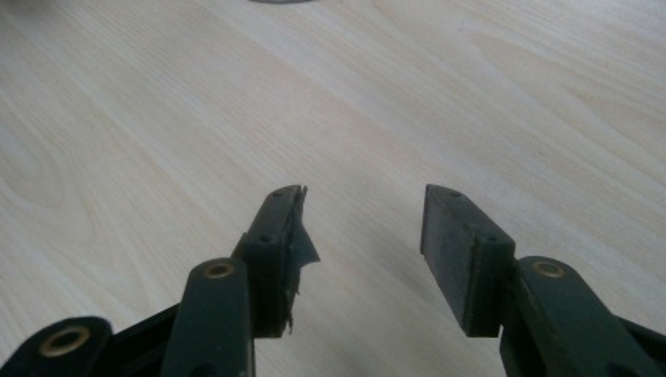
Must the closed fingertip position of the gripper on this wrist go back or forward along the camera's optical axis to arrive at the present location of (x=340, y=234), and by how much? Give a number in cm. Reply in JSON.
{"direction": "forward", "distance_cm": 3.2}

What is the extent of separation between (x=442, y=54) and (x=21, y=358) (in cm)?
17.5

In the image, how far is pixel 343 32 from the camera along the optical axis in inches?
6.92

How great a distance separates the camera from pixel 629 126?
140 mm

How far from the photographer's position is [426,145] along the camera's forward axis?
5.94 inches

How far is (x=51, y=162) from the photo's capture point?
179mm

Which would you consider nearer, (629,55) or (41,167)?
(629,55)

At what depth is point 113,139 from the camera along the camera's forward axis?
178 mm

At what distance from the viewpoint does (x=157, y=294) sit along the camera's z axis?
149 mm

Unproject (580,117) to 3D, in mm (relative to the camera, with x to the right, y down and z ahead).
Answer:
(106, -30, 144)

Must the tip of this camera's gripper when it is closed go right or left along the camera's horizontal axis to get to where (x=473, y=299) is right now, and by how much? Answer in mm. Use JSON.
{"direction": "right", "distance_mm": 22}

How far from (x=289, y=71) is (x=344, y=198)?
7.4 centimetres

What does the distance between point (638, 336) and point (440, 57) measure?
0.137 metres

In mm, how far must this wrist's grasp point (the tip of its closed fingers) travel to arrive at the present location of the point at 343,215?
35

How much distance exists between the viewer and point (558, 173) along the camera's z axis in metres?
0.139

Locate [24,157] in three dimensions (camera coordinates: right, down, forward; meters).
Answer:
(-0.166, -0.016, 0.183)

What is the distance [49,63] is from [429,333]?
25.3cm

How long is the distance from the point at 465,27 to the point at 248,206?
135 millimetres

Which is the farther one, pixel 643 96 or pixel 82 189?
pixel 82 189

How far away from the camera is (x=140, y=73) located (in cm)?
18.8

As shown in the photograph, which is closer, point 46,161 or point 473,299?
point 473,299

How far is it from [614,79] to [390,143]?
0.100 meters

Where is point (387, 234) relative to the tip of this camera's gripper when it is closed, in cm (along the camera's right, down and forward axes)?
(1.4, 1.3, 2.9)

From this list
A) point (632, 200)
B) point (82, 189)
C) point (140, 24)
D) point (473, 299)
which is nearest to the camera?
point (473, 299)

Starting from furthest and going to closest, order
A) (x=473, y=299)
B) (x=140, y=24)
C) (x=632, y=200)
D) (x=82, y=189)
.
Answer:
(x=140, y=24) > (x=82, y=189) > (x=632, y=200) > (x=473, y=299)

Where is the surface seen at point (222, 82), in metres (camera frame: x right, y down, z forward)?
(-0.058, -0.055, 0.178)

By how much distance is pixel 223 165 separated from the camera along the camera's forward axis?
0.535 ft
